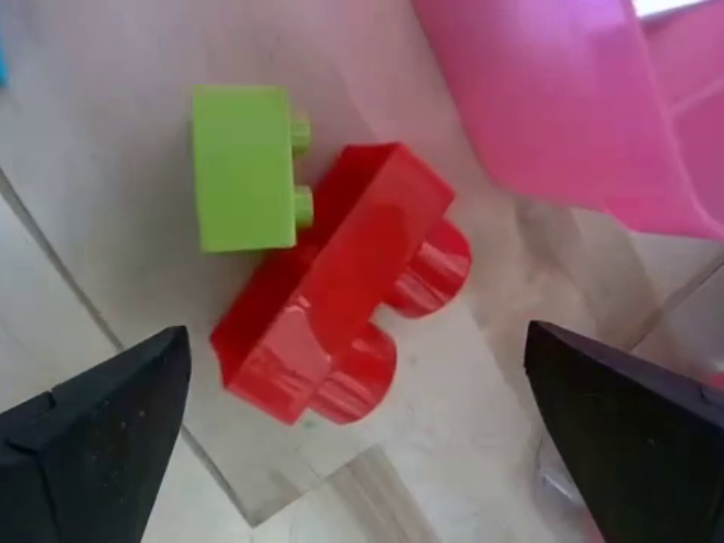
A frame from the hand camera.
Can you estimate how far the point at (x=444, y=510) is from the red block located at (x=334, y=326)?
a) 0.185 m
b) 0.128 m
c) 0.088 m
d) 0.061 m
Answer:
c
Can you estimate how far the point at (x=670, y=323) is from the small green block located at (x=245, y=166)?
a) 0.154 m
b) 0.330 m
c) 0.710 m
d) 1.527 m
Answer:
a
Can you estimate how far the point at (x=420, y=240) is from the point at (x=282, y=92)?
a) 0.072 m
b) 0.042 m
Answer:
b
